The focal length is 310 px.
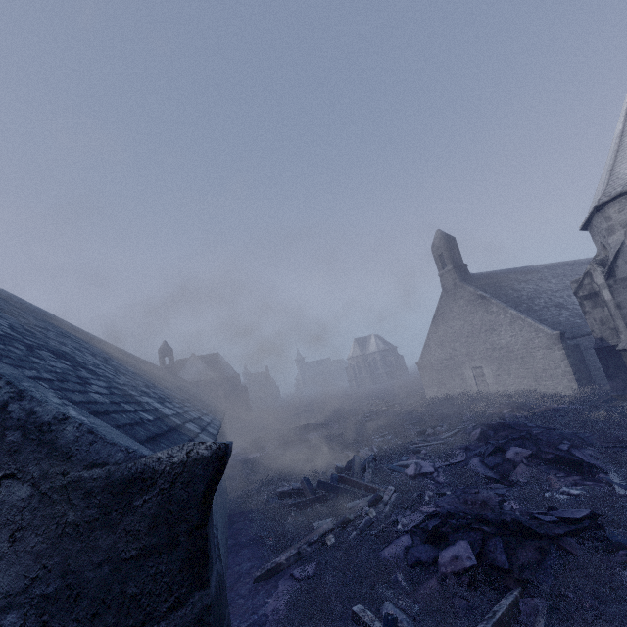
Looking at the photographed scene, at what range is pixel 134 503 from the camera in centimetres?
161

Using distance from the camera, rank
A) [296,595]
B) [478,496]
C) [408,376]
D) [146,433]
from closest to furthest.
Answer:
1. [146,433]
2. [296,595]
3. [478,496]
4. [408,376]

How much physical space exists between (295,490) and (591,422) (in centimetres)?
976

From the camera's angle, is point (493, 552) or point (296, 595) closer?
point (493, 552)

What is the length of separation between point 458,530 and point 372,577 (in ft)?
5.20

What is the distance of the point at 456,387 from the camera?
83.1 feet

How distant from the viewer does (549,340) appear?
17.3 metres

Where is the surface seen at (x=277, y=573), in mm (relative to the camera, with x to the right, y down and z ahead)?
(-709, 5160, 6219)

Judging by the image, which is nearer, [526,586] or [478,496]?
[526,586]

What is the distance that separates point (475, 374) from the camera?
2345cm

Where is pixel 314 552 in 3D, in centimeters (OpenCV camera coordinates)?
(3, 458, 602)

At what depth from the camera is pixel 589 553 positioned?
4.47m

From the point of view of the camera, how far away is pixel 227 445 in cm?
182

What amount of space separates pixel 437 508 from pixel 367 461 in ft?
12.2

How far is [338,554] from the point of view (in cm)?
585

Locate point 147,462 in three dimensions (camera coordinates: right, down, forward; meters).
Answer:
(-0.90, 0.81, 1.69)

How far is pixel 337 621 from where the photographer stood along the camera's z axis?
13.8 feet

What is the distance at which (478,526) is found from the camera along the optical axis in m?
5.28

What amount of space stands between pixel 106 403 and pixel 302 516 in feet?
21.7

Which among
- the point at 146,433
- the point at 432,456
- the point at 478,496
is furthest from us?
the point at 432,456

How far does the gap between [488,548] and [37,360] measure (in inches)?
267

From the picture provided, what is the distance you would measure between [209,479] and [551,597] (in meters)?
5.09

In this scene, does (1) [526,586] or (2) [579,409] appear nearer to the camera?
(1) [526,586]
